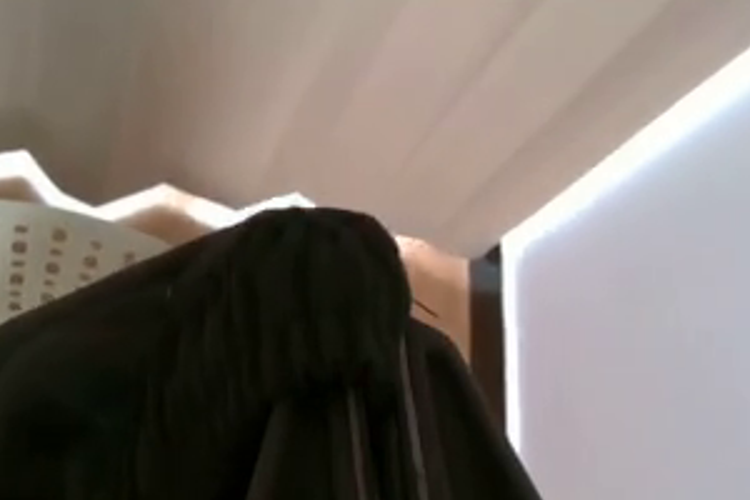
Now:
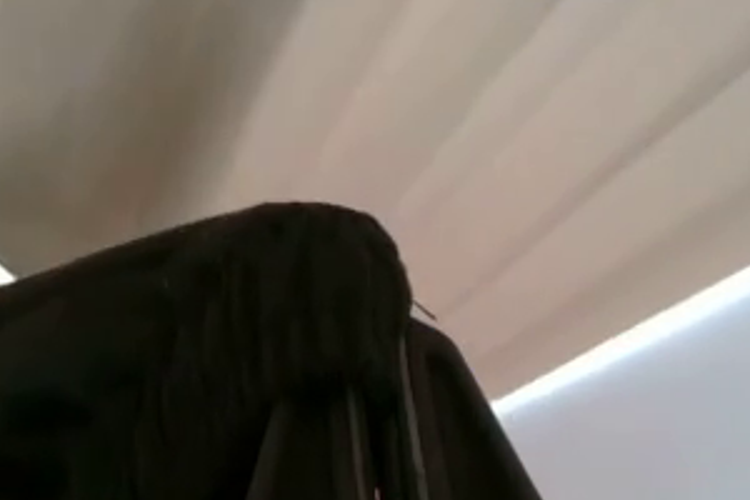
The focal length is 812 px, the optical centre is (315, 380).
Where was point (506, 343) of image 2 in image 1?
[525, 150]
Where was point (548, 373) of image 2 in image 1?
[577, 188]
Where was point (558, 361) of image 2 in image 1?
[589, 170]
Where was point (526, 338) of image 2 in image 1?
[549, 140]
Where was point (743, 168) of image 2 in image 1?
out of view
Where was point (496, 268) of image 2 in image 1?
[513, 29]
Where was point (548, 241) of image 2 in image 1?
out of view
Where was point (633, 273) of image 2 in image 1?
[690, 20]
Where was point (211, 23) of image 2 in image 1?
out of view
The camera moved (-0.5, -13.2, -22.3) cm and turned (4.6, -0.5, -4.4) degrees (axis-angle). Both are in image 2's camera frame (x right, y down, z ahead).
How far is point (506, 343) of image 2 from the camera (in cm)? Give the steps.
Match in image 1: (525, 150)
Lens distortion: small
Without the rotation = (525, 150) rotated by (-4.6, 0.5, 4.4) degrees = (543, 235)
Shift in y = 235 - 343 = -108 px
Pixels from centre = 235 - 380 = -145 px
Depth = (focal length × move down - pixels from centre × move ahead) / shift = (812 × (-13.2) - (-145) × (-22.3)) / (-108) = (-10718.4 - 3233.5) / (-108) = -13951.9 / (-108) = 129.2 cm
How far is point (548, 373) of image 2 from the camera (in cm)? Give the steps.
Match in image 1: (577, 188)
Lens distortion: small
Without the rotation = (577, 188) rotated by (-4.6, 0.5, 4.4) degrees = (592, 276)
Shift in y = 276 - 373 = -97 px
Pixels from centre = 276 - 380 = -104 px
Depth = (focal length × move down - pixels from centre × move ahead) / shift = (812 × (-13.2) - (-104) × (-22.3)) / (-97) = (-10718.4 - 2319.2) / (-97) = -13037.6 / (-97) = 134.4 cm
